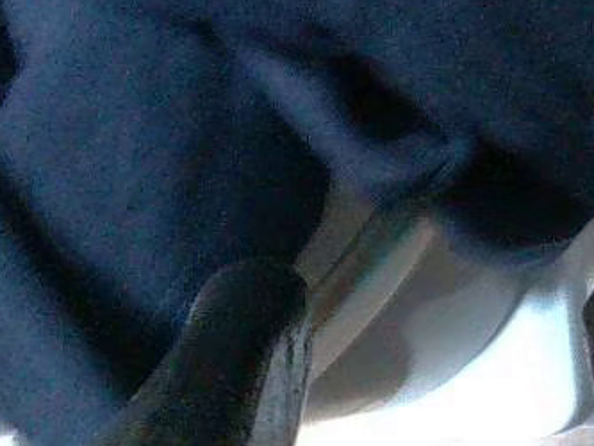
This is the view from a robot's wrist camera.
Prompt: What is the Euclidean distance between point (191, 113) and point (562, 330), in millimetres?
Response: Looks like 319 mm.

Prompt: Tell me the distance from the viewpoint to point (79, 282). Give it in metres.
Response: Depth: 0.115 m.

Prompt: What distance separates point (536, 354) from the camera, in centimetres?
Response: The depth is 38.3 cm.

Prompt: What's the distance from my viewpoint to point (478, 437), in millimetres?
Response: It's 671 mm away.

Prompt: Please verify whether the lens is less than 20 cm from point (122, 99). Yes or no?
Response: Yes.

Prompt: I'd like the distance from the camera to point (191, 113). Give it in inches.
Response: Point (191, 113) sits about 4.5 in away.

